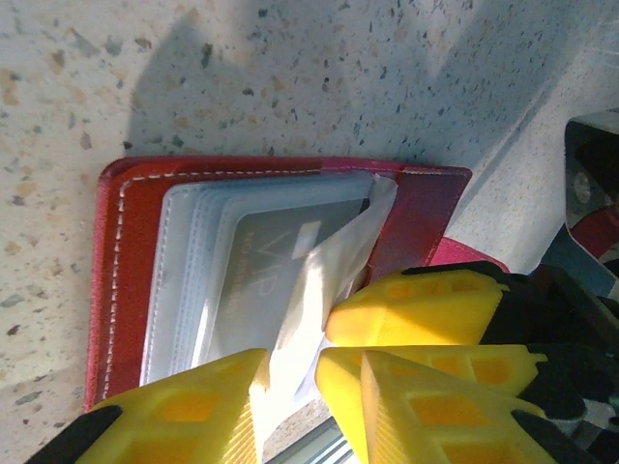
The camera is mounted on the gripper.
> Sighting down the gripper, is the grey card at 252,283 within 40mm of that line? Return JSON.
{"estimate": true}
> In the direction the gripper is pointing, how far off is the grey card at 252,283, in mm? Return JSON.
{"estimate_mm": 15}
